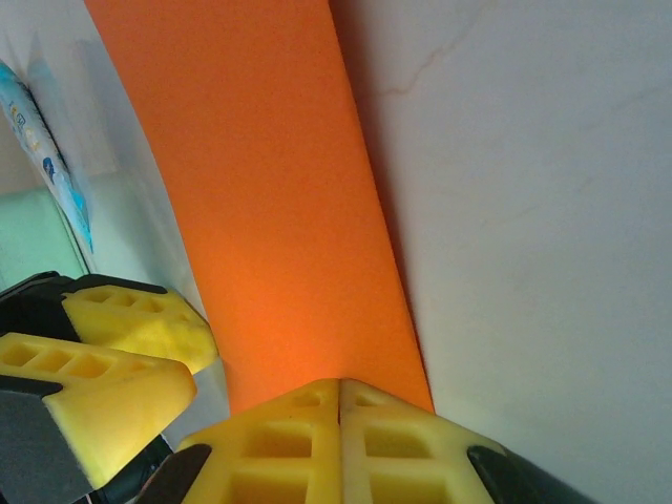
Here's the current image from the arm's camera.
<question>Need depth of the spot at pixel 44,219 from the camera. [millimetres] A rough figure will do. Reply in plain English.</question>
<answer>Relative to the camera, the spot at pixel 44,219 sits at a depth of 436 millimeters.</answer>
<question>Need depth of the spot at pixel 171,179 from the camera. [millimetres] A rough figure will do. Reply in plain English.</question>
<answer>Relative to the camera, the spot at pixel 171,179 sits at a depth of 126 millimeters.</answer>
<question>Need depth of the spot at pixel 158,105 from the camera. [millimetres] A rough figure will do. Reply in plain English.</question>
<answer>Relative to the camera, the spot at pixel 158,105 sits at a depth of 113 millimeters.</answer>
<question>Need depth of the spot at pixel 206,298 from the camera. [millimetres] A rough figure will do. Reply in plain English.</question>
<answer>Relative to the camera, the spot at pixel 206,298 sits at a depth of 142 millimeters.</answer>
